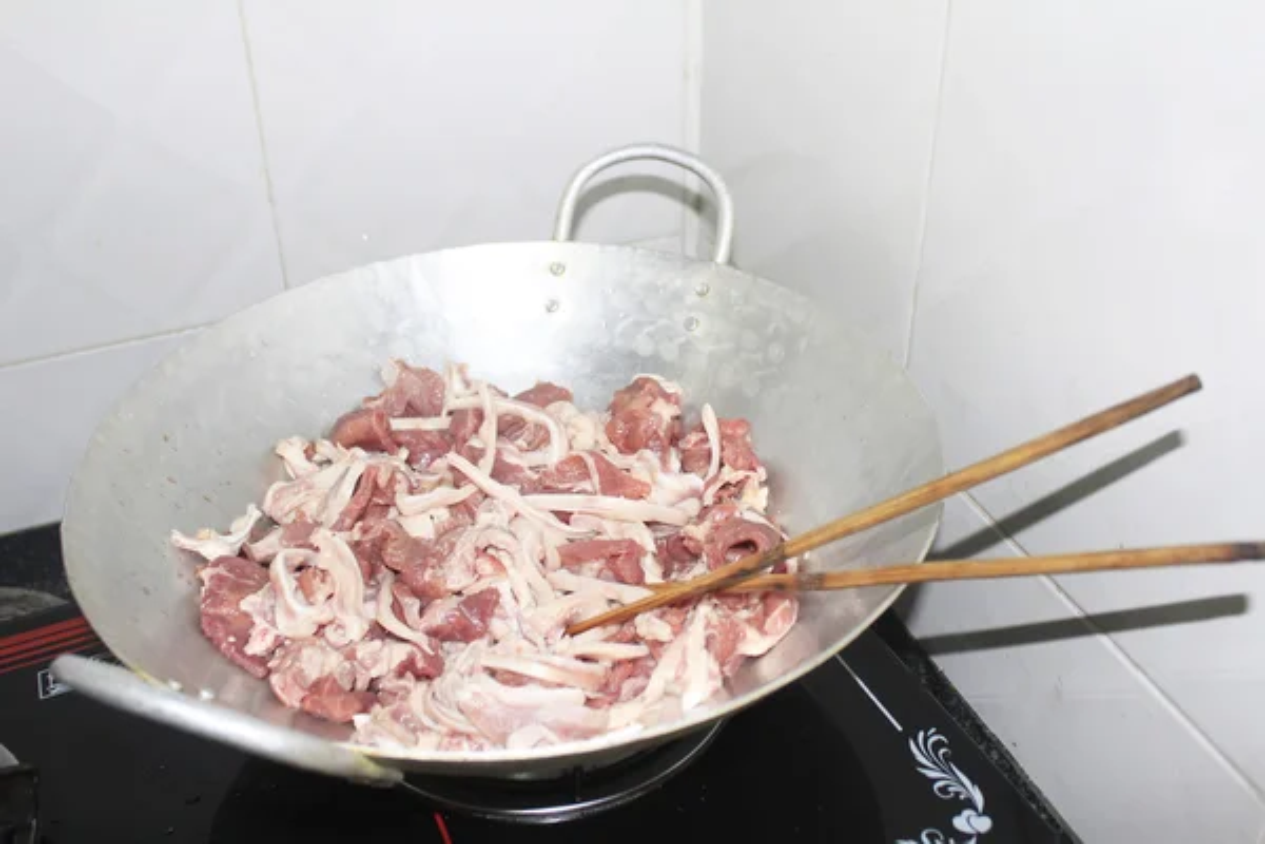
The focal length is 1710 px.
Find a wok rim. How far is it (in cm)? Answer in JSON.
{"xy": [509, 754], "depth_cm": 64.0}
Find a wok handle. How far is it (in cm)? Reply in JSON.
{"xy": [218, 722], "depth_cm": 62.4}
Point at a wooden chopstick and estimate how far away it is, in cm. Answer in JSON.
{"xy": [903, 503], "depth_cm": 67.5}
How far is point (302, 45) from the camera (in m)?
0.944
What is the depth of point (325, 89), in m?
0.962
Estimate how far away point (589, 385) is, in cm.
95.0
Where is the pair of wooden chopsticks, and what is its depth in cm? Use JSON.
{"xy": [928, 496], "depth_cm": 66.8}
